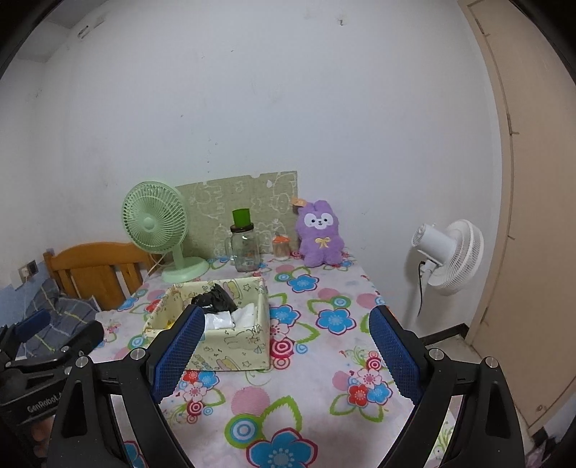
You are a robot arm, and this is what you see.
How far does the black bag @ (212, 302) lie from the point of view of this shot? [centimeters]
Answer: That's 34.2 cm.
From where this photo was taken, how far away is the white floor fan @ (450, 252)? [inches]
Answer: That's 24.5 in.
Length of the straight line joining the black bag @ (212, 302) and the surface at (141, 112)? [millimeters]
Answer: Around 788 mm.
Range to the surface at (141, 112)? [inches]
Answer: Close to 23.6 in.
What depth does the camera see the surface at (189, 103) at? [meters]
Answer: The depth is 0.612 m.
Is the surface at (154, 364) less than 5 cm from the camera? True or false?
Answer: False
